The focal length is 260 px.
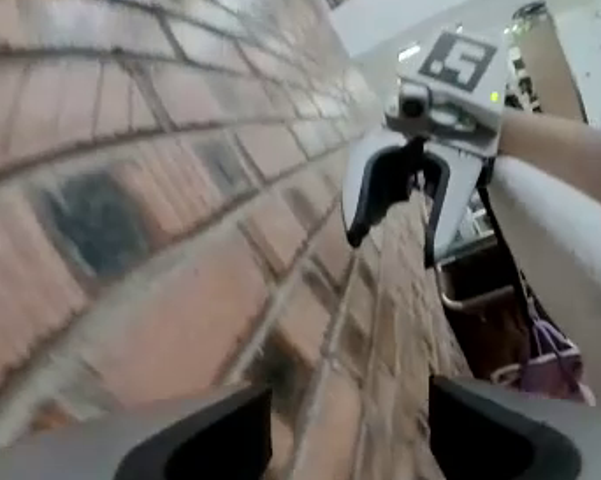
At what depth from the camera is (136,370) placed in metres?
0.09

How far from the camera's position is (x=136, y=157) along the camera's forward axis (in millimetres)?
126

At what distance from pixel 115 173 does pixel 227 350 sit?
0.10 metres

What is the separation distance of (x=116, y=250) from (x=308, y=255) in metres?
0.14

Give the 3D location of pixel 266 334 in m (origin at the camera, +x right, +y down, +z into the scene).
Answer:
(-0.021, 0.054, 0.149)

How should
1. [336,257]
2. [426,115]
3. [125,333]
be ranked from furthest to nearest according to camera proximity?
[336,257] > [426,115] > [125,333]

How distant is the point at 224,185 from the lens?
0.17 meters

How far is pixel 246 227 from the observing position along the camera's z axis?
0.574 feet

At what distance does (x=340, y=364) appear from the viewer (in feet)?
0.62

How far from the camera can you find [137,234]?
0.11 meters

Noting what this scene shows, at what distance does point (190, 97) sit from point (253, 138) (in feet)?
0.21

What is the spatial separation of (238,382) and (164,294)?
2.11 inches

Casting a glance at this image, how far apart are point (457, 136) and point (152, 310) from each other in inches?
8.91

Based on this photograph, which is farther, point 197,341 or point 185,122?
point 185,122

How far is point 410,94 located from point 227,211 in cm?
15.6

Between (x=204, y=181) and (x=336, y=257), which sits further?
(x=336, y=257)

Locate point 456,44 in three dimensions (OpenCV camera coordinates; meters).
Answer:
(0.114, -0.157, 0.160)

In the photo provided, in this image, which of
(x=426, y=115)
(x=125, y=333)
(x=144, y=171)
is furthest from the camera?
(x=426, y=115)

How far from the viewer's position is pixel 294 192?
0.25 metres

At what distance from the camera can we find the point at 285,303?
17.4 centimetres

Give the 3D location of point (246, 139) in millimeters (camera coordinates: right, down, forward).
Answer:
(-46, -83, 219)

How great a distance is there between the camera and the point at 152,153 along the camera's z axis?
0.14m
